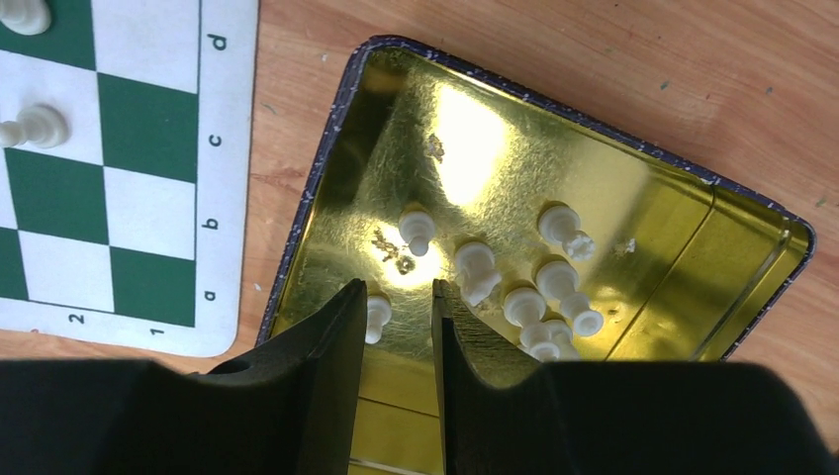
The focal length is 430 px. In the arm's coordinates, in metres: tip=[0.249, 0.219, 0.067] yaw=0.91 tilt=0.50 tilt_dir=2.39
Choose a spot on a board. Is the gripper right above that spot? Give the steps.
Board: pixel (124, 200)
Spot straight below the gripper: (397, 242)
Offset right in the picture ≈ -0.116 m
Offset up in the picture ≈ 0.021 m
Picture right, in the arm's axes = (cos(yaw), sin(yaw)) = (cos(0.91), sin(0.91)) = (0.614, 0.790)
Picture up, in the arm's axes = (-sin(yaw), cos(yaw)) = (-0.790, 0.614)
Move = offset right × picture right + offset up × picture up = -0.116 × (0.614, 0.790) + 0.021 × (-0.790, 0.614) = (-0.088, -0.079) m
Target = tip + move = (0.249, 0.219) + (-0.088, -0.079) = (0.161, 0.140) m
Distance to move = √((-0.088)² + (-0.079)²) = 0.118 m
Lined up (within 0.02 m)? 0.118 ≥ 0.02, so no
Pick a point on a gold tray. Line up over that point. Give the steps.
Gold tray: pixel (446, 142)
Spot straight below the gripper: (397, 242)
Offset right in the picture ≈ 0.020 m
Offset up in the picture ≈ 0.044 m
Picture right, in the arm's axes = (cos(yaw), sin(yaw)) = (cos(0.91), sin(0.91)) = (0.614, 0.790)
Picture up, in the arm's axes = (-sin(yaw), cos(yaw)) = (-0.790, 0.614)
Move = offset right × picture right + offset up × picture up = 0.020 × (0.614, 0.790) + 0.044 × (-0.790, 0.614) = (-0.022, 0.043) m
Target = tip + move = (0.249, 0.219) + (-0.022, 0.043) = (0.227, 0.262) m
Distance to move = √((-0.022)² + 0.043²) = 0.048 m
Already lined up (within 0.02 m)? 0.048 ≥ 0.02, so no
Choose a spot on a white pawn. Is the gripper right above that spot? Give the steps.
White pawn: pixel (39, 128)
Spot straight below the gripper: (397, 242)
Offset right in the picture ≈ -0.135 m
Offset up in the picture ≈ 0.052 m
Picture right, in the arm's axes = (cos(yaw), sin(yaw)) = (cos(0.91), sin(0.91)) = (0.614, 0.790)
Picture up, in the arm's axes = (-sin(yaw), cos(yaw)) = (-0.790, 0.614)
Move = offset right × picture right + offset up × picture up = -0.135 × (0.614, 0.790) + 0.052 × (-0.790, 0.614) = (-0.124, -0.075) m
Target = tip + move = (0.249, 0.219) + (-0.124, -0.075) = (0.125, 0.144) m
Distance to move = √((-0.124)² + (-0.075)²) = 0.145 m
Lined up (within 0.02 m)? 0.145 ≥ 0.02, so no
